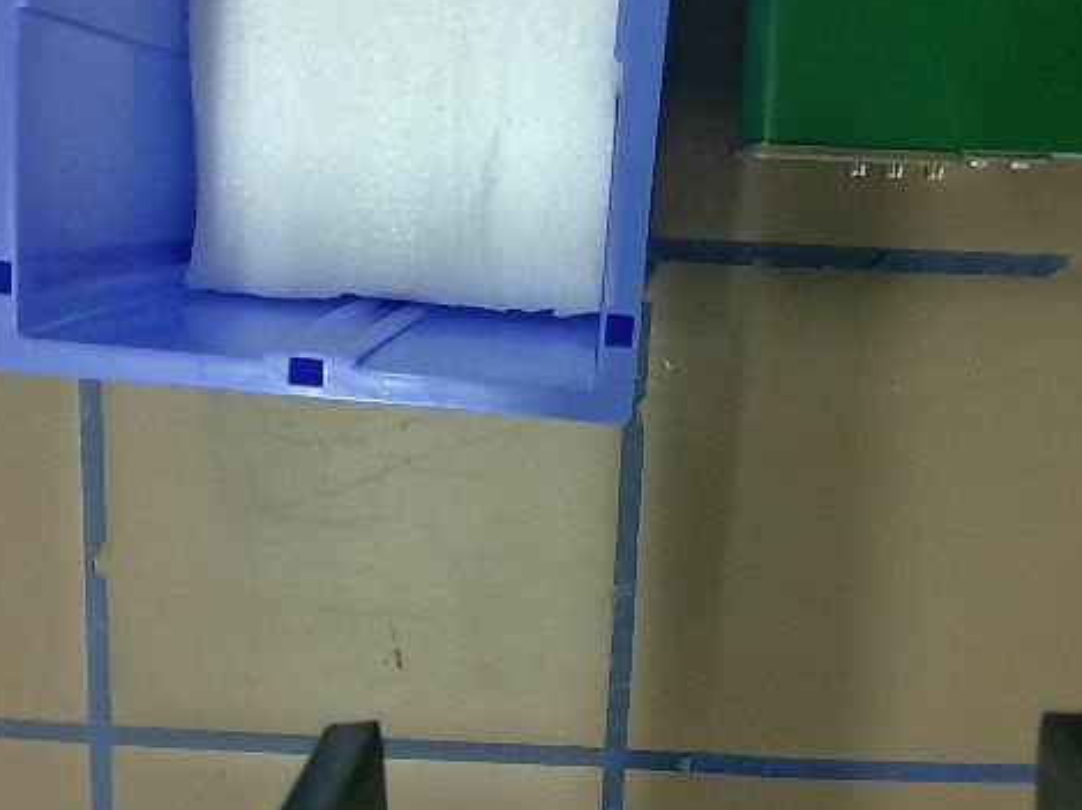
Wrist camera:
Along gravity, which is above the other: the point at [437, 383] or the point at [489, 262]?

The point at [437, 383]

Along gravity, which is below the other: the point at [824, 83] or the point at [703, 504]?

The point at [703, 504]

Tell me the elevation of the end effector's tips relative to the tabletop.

Approx. 31.4 centimetres

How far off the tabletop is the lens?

Approx. 46.3 centimetres

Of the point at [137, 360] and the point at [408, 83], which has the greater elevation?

The point at [137, 360]

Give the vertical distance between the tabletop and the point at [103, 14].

Approx. 9.1 centimetres

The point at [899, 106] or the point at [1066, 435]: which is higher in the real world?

The point at [899, 106]

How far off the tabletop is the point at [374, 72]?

Approx. 3.6 centimetres

